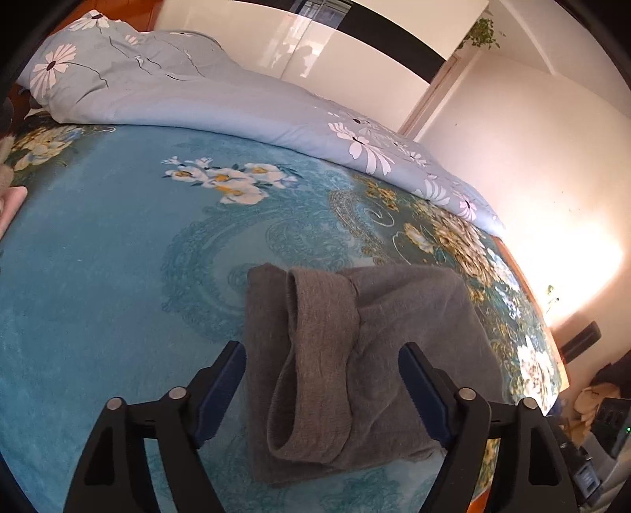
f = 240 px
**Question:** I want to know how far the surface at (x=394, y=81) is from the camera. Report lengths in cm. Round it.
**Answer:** 130 centimetres.

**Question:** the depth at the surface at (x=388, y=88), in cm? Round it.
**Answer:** 135 centimetres.

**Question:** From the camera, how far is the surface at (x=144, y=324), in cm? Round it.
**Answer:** 16 centimetres.

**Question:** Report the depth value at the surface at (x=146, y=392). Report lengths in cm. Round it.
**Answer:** 13 centimetres.

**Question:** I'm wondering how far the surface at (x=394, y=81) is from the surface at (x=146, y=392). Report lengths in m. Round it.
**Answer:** 2.06 metres.

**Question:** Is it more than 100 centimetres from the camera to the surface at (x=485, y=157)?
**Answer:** Yep.

